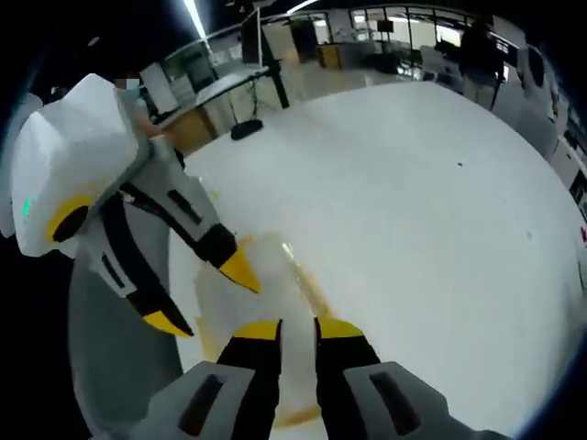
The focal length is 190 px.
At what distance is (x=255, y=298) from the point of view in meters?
0.233

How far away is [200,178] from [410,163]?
467mm

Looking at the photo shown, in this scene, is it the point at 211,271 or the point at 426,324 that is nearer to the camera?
the point at 426,324

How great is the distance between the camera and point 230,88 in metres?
0.490

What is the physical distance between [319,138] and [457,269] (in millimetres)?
370

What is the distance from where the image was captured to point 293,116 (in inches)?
19.95

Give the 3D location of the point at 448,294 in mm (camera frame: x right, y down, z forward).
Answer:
(184, 83, 173)

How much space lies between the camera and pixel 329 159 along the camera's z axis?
0.352m

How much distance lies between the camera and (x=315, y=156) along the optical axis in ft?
1.207

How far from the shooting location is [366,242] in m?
0.242

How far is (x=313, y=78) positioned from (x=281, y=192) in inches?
158.33

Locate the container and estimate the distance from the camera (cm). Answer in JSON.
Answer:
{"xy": [275, 270], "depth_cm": 24.9}

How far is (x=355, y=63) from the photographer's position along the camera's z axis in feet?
10.270

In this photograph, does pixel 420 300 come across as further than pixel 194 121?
No

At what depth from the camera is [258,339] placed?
2.94 inches

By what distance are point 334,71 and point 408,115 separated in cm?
436.3

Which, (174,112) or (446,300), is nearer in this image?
(446,300)

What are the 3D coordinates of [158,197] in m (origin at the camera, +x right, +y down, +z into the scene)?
(-0.083, -0.017, 0.094)
